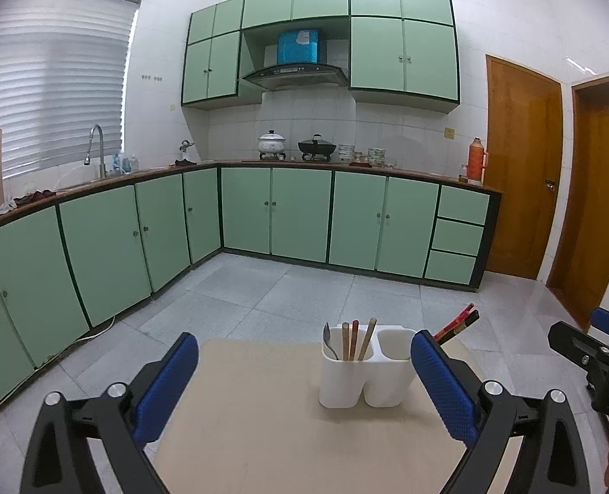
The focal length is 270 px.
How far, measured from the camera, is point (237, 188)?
200.5cm

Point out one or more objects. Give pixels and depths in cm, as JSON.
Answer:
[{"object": "white holder", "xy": [364, 369], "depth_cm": 31.7}]

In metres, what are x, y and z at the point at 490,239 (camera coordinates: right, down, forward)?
(1.290, -0.062, 1.510)

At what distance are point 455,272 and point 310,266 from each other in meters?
1.106

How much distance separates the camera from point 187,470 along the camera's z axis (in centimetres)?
22.9

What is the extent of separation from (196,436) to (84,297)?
1.188 metres

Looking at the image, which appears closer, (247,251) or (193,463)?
(193,463)

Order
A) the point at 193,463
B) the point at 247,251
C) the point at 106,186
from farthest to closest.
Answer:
1. the point at 247,251
2. the point at 106,186
3. the point at 193,463

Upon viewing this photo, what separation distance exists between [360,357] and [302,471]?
17.8cm

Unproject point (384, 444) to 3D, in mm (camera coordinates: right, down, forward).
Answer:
(116, 283, 289)

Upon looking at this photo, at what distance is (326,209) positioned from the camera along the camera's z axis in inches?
72.59

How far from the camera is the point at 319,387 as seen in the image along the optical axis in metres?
0.367

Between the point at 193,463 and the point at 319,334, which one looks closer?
the point at 193,463

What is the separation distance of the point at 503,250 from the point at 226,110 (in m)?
3.019

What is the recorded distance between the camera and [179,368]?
0.295ft

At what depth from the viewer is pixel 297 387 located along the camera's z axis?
400mm

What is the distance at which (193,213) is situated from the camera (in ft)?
5.875

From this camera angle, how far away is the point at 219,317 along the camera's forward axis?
1383mm
